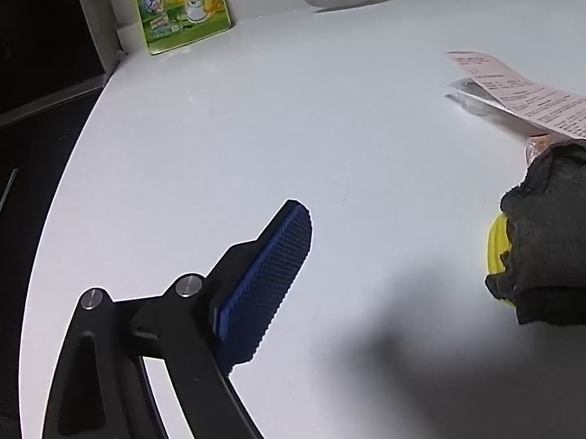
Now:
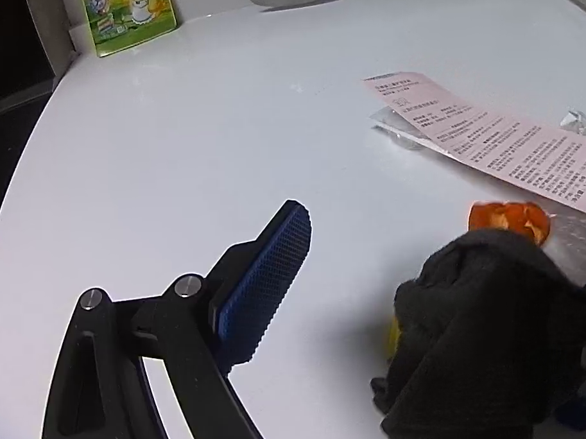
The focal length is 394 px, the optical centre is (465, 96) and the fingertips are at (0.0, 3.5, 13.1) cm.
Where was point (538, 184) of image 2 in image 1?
[577, 133]
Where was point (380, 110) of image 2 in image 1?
[457, 81]
